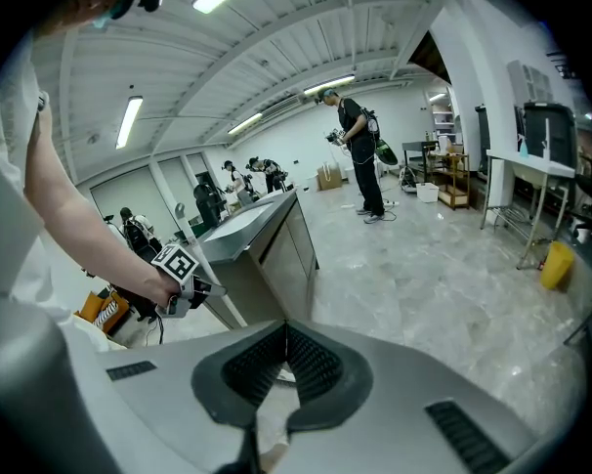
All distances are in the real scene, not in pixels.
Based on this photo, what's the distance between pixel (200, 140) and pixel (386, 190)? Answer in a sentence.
The Euclidean distance from pixel (200, 140) to pixel (386, 190) measures 193.5 inches.
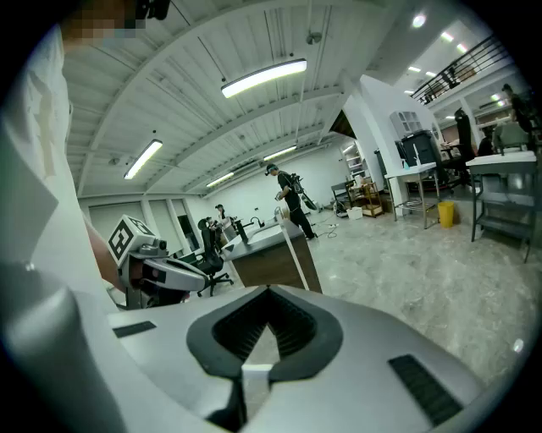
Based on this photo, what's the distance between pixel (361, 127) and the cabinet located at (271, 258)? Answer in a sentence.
The Euclidean distance from pixel (361, 127) to the cabinet located at (271, 258) measures 140.3 inches.
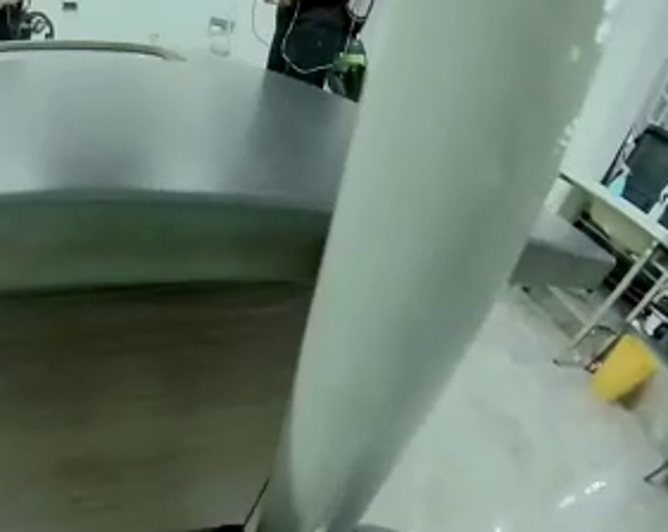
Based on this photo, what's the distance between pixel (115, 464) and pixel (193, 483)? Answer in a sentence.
The Euclidean distance from pixel (115, 464) to pixel (193, 483) measures 2.2 inches.
